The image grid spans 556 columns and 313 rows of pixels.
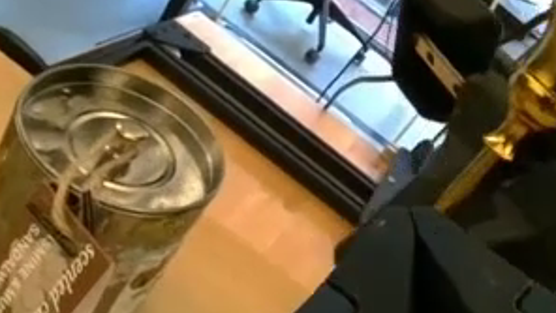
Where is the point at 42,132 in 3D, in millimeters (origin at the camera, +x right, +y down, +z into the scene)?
(-77, -8, 211)

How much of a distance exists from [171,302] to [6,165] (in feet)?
0.381

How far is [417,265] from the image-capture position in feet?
0.279

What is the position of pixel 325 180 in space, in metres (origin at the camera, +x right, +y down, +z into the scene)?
(0.056, 0.027, 0.689)

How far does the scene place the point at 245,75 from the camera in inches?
30.43

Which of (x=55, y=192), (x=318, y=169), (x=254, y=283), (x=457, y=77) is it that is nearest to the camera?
(x=55, y=192)

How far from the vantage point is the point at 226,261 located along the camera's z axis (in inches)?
13.13

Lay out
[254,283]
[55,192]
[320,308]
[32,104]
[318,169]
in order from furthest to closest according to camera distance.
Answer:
[318,169]
[254,283]
[32,104]
[55,192]
[320,308]

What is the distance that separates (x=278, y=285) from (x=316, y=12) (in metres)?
3.042

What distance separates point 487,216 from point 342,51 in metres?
3.101

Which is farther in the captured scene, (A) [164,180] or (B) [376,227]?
(A) [164,180]

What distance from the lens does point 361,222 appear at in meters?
0.664

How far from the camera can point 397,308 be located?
6.8 centimetres

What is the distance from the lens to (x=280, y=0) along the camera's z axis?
3.273m

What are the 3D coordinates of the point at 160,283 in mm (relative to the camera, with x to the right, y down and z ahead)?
(-55, 61, 303)

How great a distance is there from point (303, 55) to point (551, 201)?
2836 millimetres

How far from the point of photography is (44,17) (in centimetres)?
217.7

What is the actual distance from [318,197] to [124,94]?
0.453m

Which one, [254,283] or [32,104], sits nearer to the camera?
[32,104]

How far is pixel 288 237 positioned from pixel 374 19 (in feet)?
9.361

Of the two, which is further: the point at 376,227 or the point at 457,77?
the point at 457,77

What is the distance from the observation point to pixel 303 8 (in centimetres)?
336.1

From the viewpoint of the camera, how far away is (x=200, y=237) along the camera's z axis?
0.338 metres
